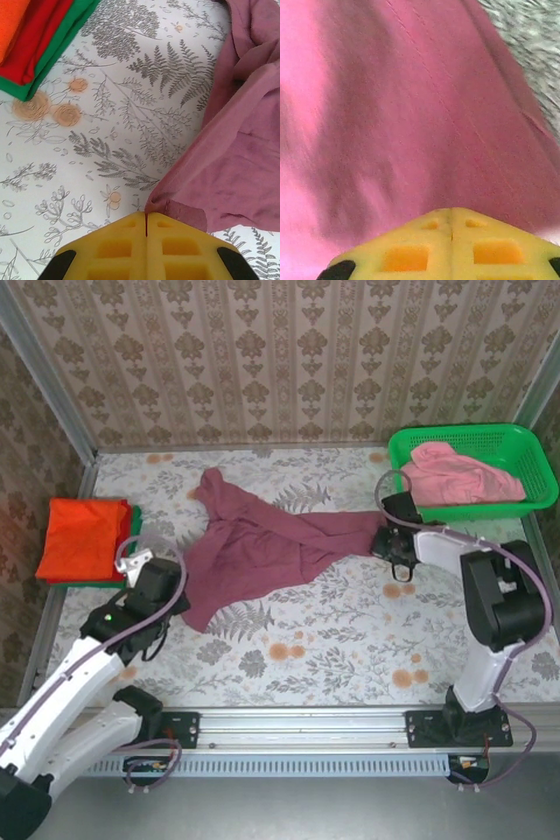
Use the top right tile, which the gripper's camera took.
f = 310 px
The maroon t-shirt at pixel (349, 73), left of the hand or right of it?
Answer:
Left.
